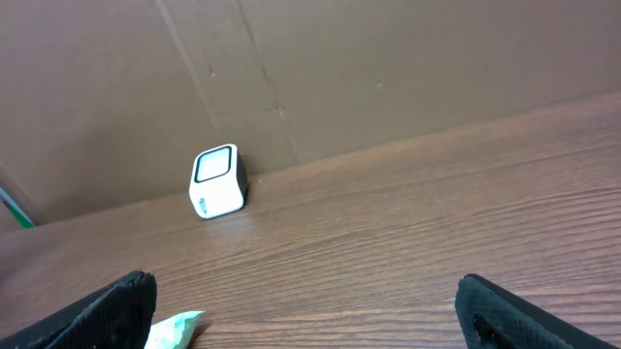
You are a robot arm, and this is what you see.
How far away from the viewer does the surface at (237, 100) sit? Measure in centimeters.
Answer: Around 61.7 centimeters.
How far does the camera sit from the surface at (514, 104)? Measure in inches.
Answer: About 21.3 inches.
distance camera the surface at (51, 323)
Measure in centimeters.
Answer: 6.2 centimeters from the camera.
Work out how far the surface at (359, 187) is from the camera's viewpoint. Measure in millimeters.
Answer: Somewhere near 501 millimeters.
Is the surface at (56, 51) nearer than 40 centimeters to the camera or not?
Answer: nope
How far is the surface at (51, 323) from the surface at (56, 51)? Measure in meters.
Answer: 0.771 meters or so.
